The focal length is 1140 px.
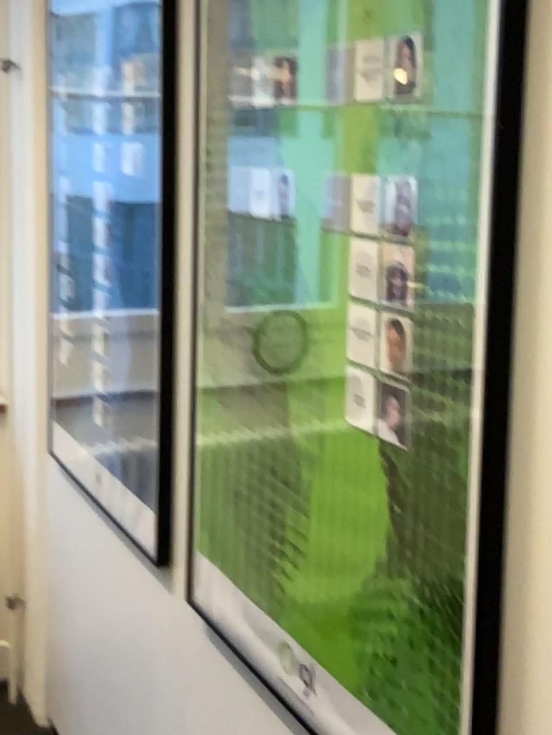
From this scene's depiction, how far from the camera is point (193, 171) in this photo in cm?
190

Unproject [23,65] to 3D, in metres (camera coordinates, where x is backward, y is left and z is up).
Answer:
(-2.76, 0.61, 0.73)

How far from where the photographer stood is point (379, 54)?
136cm

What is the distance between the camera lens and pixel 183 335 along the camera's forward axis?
198cm

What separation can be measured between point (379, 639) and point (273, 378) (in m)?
0.43

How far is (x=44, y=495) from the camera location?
3.14m

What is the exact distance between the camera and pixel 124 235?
2.37 metres

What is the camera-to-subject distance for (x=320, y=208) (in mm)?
1528

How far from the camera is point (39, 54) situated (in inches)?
108

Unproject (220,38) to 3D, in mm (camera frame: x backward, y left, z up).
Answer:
(-1814, 92, 532)

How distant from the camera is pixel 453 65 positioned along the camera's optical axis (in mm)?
1210

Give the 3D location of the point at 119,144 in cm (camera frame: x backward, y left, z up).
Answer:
(-237, 33, 46)

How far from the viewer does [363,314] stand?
142 centimetres

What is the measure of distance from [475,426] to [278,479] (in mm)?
542
